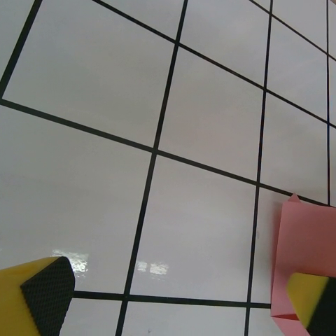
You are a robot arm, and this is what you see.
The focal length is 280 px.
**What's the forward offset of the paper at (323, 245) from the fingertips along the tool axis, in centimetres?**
11.8

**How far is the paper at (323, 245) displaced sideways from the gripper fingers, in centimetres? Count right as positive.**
10.3

